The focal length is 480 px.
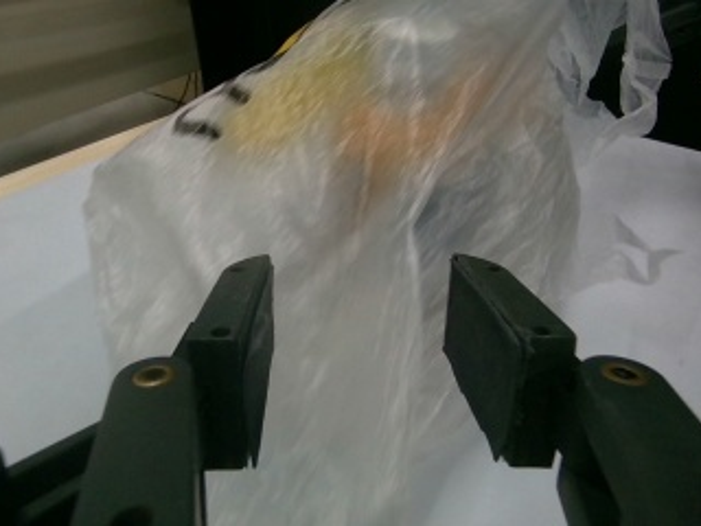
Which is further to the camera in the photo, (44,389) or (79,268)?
(79,268)

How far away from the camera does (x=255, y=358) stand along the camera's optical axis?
82mm

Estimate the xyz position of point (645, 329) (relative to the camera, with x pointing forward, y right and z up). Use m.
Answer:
(0.306, 0.181, -0.041)

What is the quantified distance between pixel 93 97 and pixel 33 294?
61.77 inches

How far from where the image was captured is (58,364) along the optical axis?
24.7 cm

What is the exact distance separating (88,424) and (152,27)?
1835 millimetres

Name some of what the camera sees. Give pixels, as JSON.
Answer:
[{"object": "bag", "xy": [377, 185]}]

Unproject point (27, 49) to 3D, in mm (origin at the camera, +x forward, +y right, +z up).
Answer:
(1325, -953, 631)

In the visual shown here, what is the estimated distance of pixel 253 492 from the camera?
0.203 metres

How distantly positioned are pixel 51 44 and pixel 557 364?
175.5 cm

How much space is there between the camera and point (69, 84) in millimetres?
1473

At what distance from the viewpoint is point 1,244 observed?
31.9cm

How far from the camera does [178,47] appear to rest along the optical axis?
5.979 ft

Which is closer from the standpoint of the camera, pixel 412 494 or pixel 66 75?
pixel 412 494

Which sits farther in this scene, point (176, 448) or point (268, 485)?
point (268, 485)

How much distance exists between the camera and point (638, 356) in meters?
0.289

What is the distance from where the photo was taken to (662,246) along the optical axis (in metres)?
0.377
